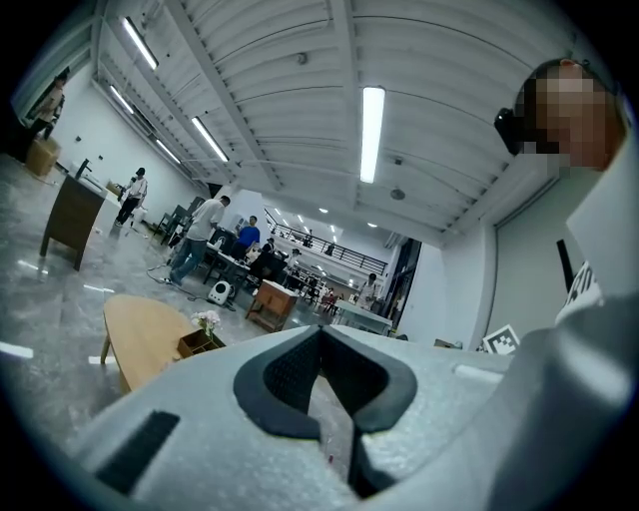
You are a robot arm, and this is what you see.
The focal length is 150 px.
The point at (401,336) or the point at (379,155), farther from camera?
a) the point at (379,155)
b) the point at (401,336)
b

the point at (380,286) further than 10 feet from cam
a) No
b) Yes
b

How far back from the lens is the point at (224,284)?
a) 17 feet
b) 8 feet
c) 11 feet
b

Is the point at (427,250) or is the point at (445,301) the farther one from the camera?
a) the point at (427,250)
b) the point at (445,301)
a

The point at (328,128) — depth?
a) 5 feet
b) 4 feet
a

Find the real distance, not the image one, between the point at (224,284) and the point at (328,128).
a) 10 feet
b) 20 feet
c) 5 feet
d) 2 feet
a

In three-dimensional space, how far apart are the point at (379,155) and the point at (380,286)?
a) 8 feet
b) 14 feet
b

